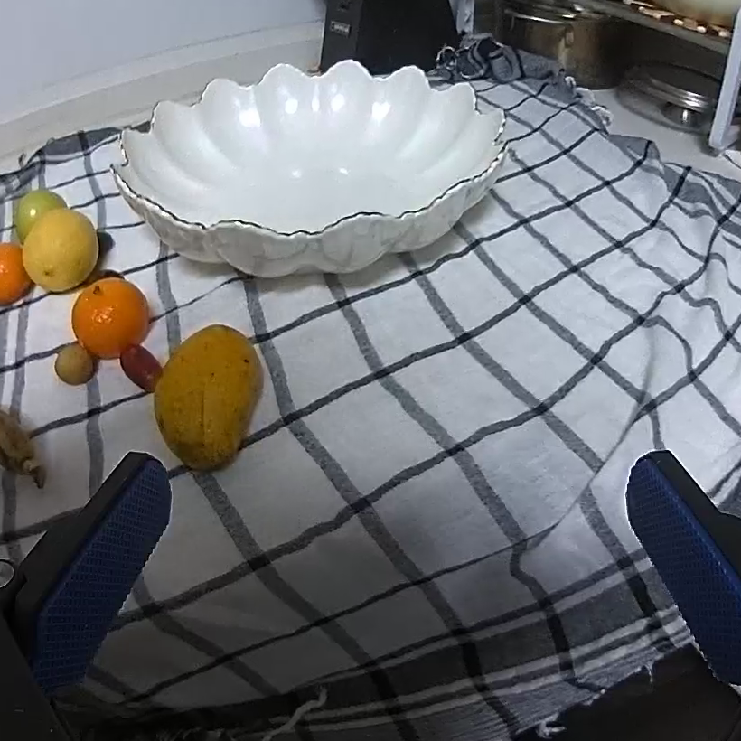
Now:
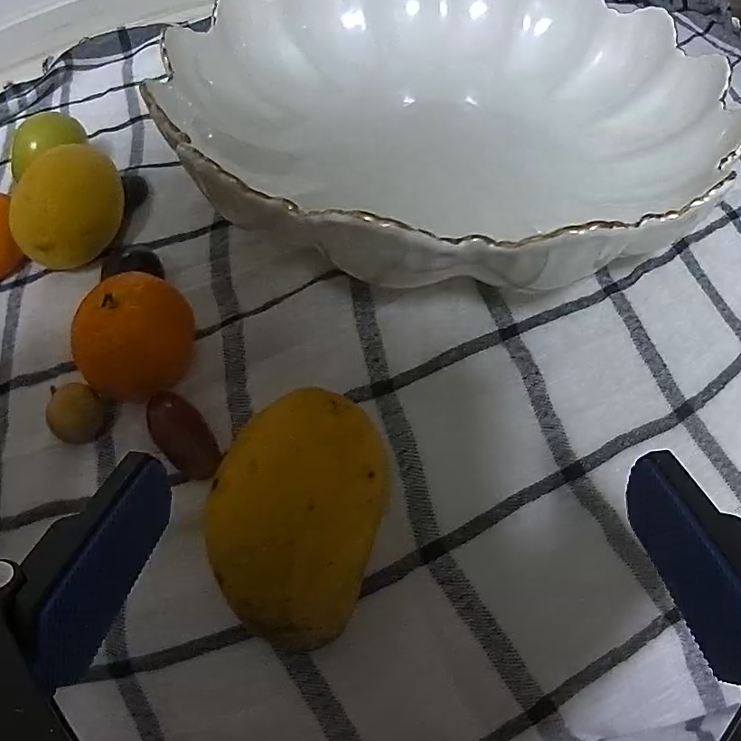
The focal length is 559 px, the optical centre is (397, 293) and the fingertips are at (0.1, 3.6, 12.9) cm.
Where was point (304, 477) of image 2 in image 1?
[209, 360]
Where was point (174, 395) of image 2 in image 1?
[138, 346]
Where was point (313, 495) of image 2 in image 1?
[213, 368]
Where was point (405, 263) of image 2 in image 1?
[265, 253]
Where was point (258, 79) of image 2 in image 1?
[186, 163]
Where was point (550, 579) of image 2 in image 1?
[368, 434]
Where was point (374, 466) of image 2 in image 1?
[249, 358]
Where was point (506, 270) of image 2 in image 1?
[327, 254]
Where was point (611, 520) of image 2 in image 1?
[406, 398]
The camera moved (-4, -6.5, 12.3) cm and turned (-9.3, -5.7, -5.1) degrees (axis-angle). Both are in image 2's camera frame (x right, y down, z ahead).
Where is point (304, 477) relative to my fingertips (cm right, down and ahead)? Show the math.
In image 1: (209, 360)
Lens distortion: small
Corrected for the turn = (209, 360) rotated by (9.3, 5.7, 5.1) degrees = (269, 254)
Disparity in y = 254 - 477 = -223 px
Pixels from centre = 254 - 293 = -39 px
Depth = (focal length * move down - pixels from centre * move ahead) / disparity = (559 * (-6.5) - (-39) * 12.3) / (-223) = (-3633.5 - (-479.7)) / (-223) = -3153.8 / (-223) = 14.1 cm
Right of the camera: about -2.4 cm
Down from the camera: about 4.9 cm
From the fingertips = (right, down, depth) - fingertips = (-2.4, 4.9, 14.1) - (0.1, 3.6, 12.9) = (-2.5, 1.3, 1.2) cm
Between the fingers? maybe
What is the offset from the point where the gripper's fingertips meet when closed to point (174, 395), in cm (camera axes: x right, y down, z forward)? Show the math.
In image 1: (138, 346)
Lens distortion: large, but it has little effect on this depth
Corrected for the turn = (138, 346) rotated by (9.3, 5.7, 5.1) degrees = (203, 235)
Disparity in y = 235 - 395 = -160 px
Pixels from centre = 235 - 293 = -58 px
Depth = (focal length * move down - pixels from centre * move ahead) / disparity = (559 * (-6.5) - (-58) * 12.3) / (-160) = (-3633.5 - (-713.4)) / (-160) = -2920.1 / (-160) = 18.3 cm
Right of the camera: about -7.8 cm
Down from the camera: about 3.6 cm
From the fingertips = (right, down, depth) - fingertips = (-7.8, 3.6, 18.3) - (0.1, 3.6, 12.9) = (-7.9, 0.0, 5.4) cm
Between the fingers? no
